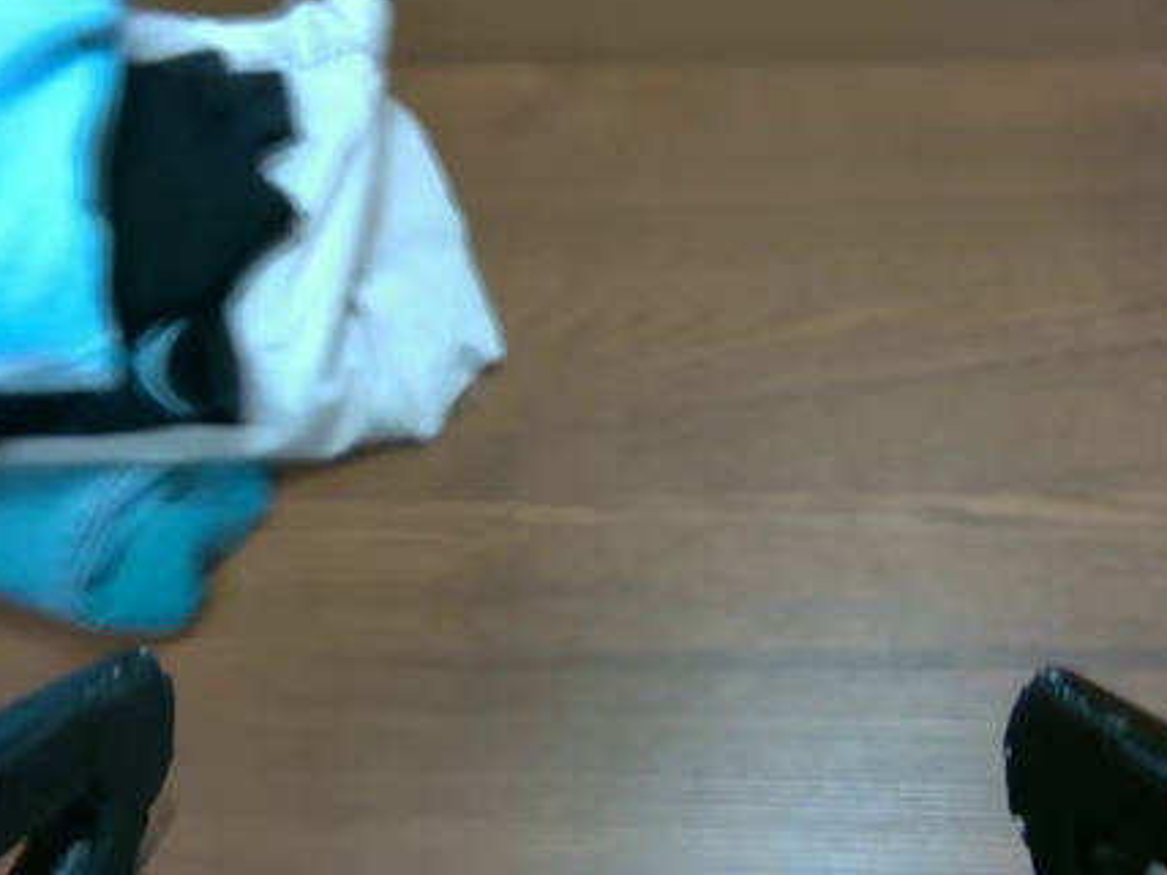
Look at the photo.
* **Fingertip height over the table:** 245mm.
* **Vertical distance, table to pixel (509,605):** 0mm.
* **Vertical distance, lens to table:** 340mm.
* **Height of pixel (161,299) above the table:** 88mm.
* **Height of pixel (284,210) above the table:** 93mm.
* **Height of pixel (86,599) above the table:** 35mm.
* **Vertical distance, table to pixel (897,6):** 35mm.
